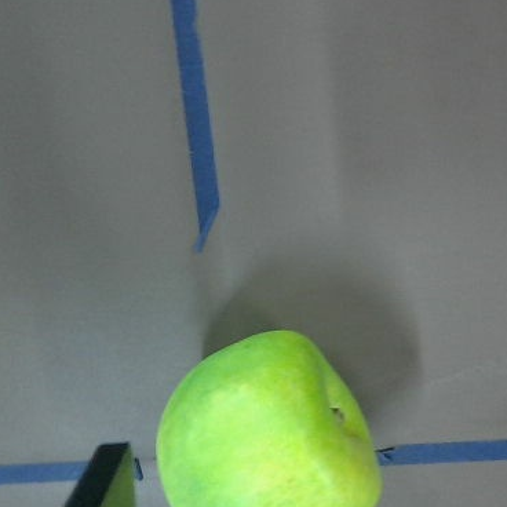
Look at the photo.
Prompt: What forward advance puts the fingertips level with the lime green apple @ [269, 464]?
Response: The forward distance from the fingertips along the tool axis to the lime green apple @ [269, 464] is 4.3 centimeters.

Prompt: In the end effector's frame, what is the left/right and up/down move toward the lime green apple @ [269, 464]?
Response: To point right at the lime green apple @ [269, 464], I need to shift 1.4 centimeters to the left and 2.5 centimeters down.

